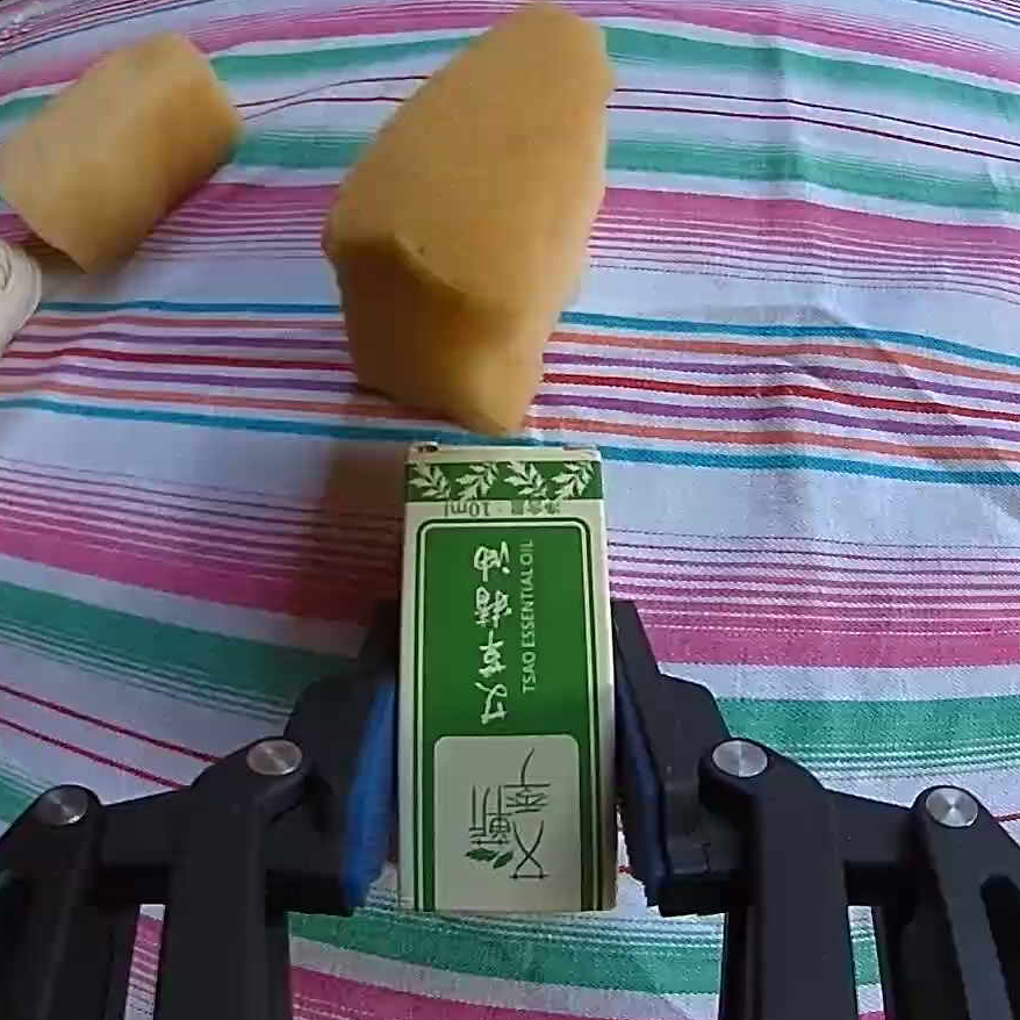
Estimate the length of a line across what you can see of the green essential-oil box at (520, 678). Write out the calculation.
Actual span: about 2.9 cm
Edge pixels: (401, 678), (611, 678)
Span in pixels = 611 - 401 = 210 px
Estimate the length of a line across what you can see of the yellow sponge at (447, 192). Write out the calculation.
Actual span: about 3.7 cm
Edge pixels: (359, 159), (586, 245)
Span in pixels = sqrt((586 - 359)^2 + (245 - 159)^2) = 243 px
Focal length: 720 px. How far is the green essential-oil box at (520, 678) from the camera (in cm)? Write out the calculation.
Distance = focal length * actual span / span in pixels = 720 * 2.9 / 210 = 9.9 cm
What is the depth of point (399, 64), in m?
0.194
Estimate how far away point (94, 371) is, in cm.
16.2
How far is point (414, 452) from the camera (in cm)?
11.0
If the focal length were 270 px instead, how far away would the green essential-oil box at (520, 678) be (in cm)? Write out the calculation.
Distance = focal length * actual span / span in pixels = 270 * 2.9 / 210 = 3.7 cm
